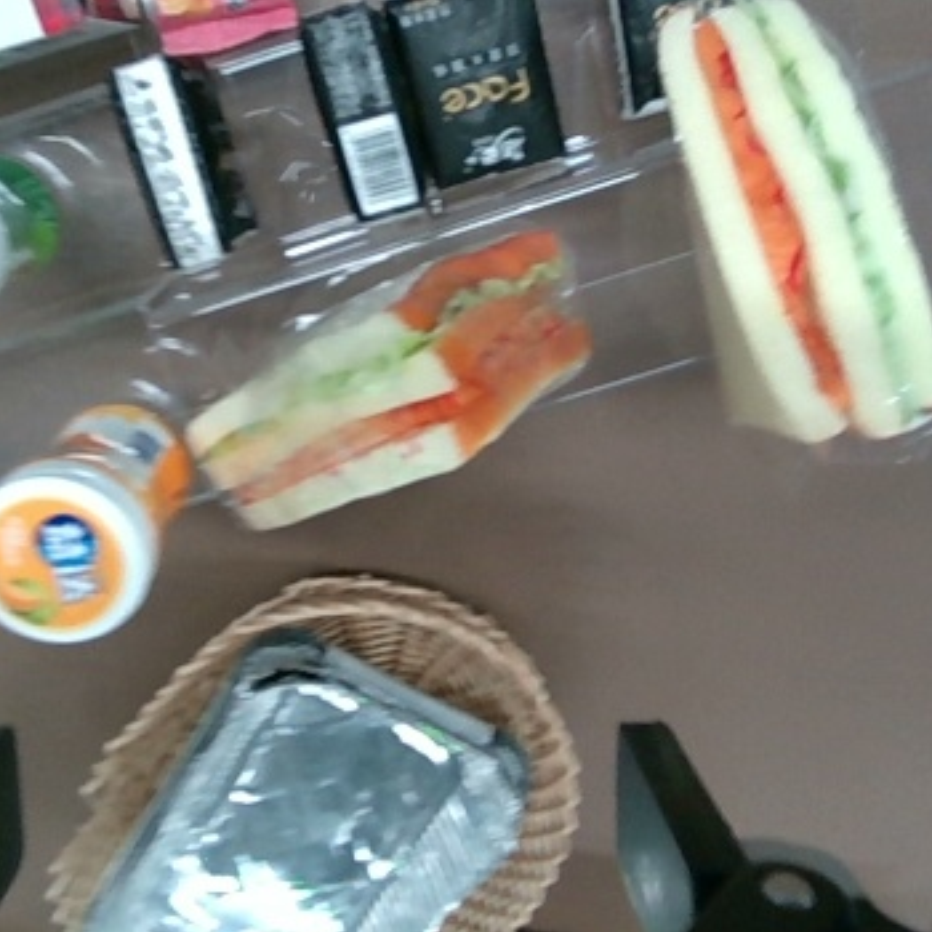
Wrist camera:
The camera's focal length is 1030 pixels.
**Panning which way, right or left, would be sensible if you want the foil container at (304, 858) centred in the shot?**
left

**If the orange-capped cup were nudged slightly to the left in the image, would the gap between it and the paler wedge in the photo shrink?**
no

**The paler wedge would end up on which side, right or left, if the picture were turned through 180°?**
left

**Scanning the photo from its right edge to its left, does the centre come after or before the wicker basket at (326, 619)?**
before

